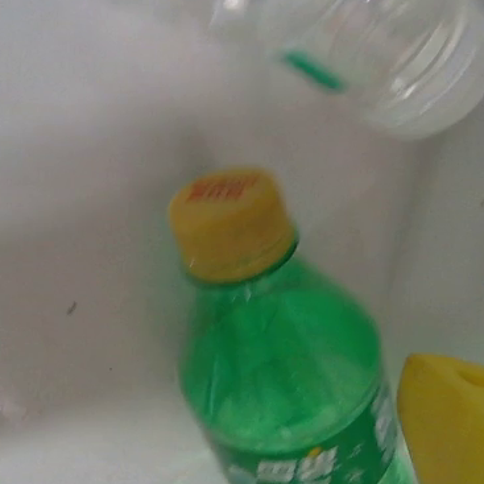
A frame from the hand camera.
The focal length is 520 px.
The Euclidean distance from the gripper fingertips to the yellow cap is 0.04 metres.
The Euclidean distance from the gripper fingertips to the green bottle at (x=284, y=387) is 0.05 metres.
